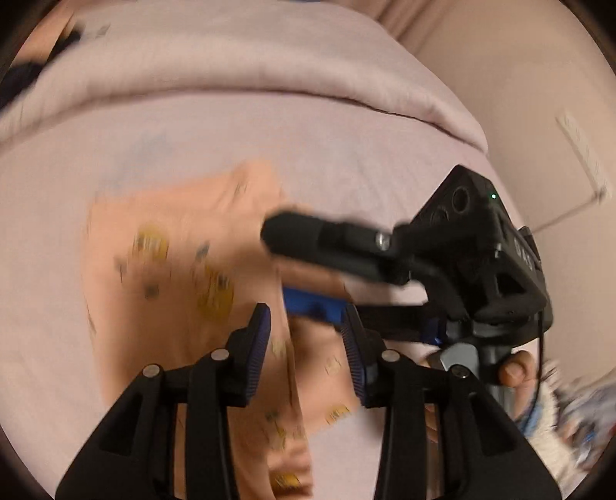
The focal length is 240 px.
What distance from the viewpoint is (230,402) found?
2.60 inches

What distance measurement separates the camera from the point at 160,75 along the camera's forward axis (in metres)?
0.180

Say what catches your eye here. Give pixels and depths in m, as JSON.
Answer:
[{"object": "peach garment", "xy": [173, 277], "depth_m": 0.151}]

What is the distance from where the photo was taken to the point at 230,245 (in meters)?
0.174

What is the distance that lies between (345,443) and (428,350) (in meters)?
0.126

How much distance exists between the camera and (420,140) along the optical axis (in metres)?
0.401

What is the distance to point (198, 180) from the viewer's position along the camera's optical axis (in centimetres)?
19.4

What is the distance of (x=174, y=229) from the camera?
161 mm

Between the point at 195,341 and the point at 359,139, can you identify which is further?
the point at 359,139

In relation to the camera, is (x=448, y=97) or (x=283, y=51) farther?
(x=448, y=97)

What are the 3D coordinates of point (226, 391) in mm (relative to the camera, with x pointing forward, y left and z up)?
(66, 28, -47)

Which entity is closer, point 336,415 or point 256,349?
point 256,349

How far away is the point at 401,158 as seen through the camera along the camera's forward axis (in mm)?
335

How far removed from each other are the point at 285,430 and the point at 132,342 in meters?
0.125

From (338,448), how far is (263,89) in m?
0.404

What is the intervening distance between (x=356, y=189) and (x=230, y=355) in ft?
0.759

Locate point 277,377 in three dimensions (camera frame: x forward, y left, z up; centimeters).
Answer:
(14.4, 2.1, -8.5)

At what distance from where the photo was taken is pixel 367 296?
0.683ft
